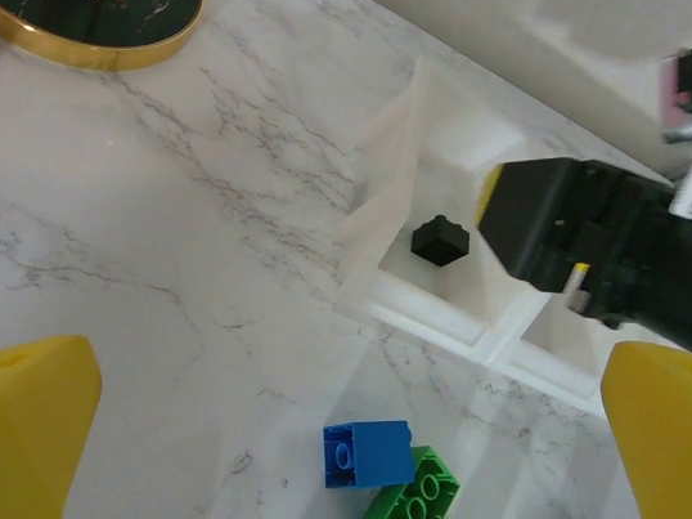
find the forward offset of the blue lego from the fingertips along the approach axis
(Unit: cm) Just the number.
9.8
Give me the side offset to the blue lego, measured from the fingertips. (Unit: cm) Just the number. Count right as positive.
0.8
